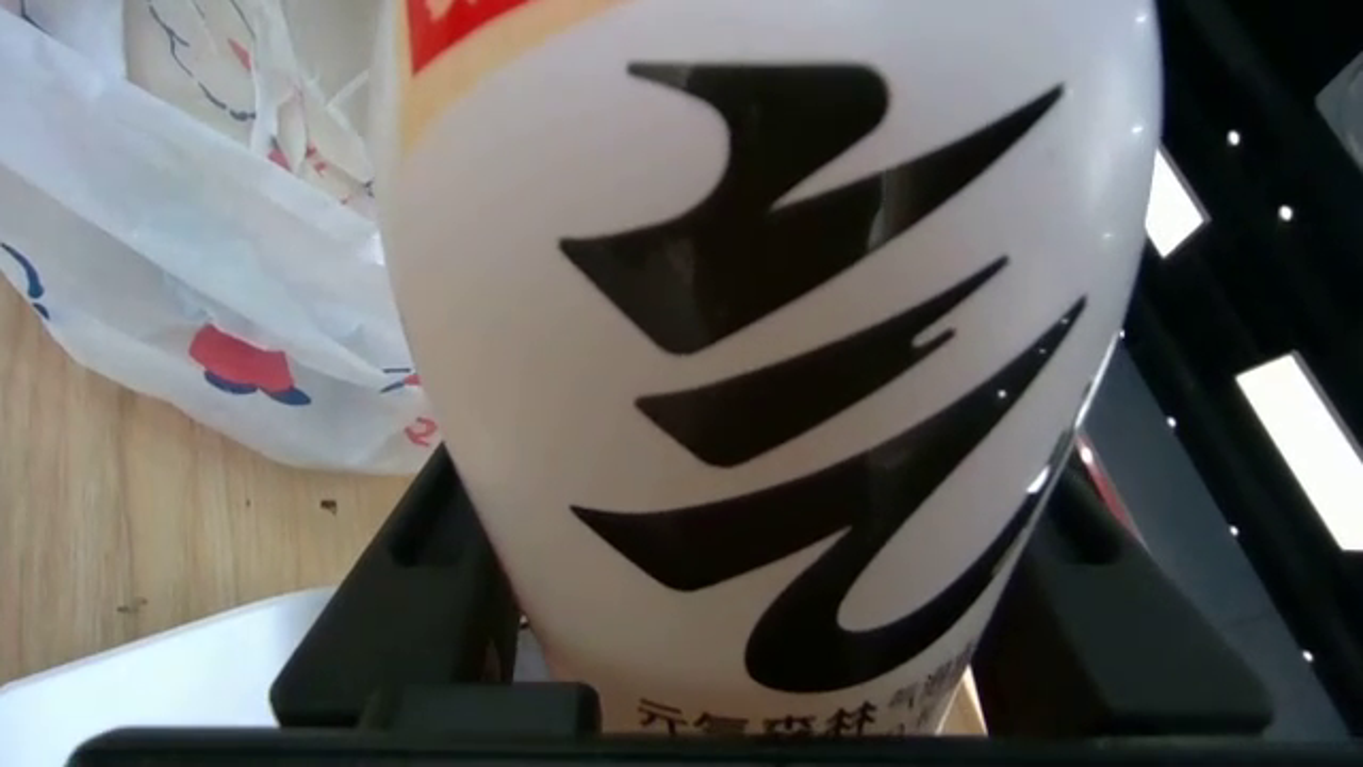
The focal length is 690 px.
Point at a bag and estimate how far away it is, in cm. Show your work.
Location: (196, 269)
Endpoints: (119, 381), (262, 158)
Apparent size = √((262 − 119)² + (381 − 158)²) = 265 px
Physical size ≈ 6.2 cm
Distance = focal length × physical size ÷ apparent size = 690 × 6.2 ÷ 265 = 16.1 cm
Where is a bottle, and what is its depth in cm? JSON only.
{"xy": [763, 214], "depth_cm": 5.0}
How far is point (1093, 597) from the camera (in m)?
0.07
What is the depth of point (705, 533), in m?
0.06
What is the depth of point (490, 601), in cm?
7.9
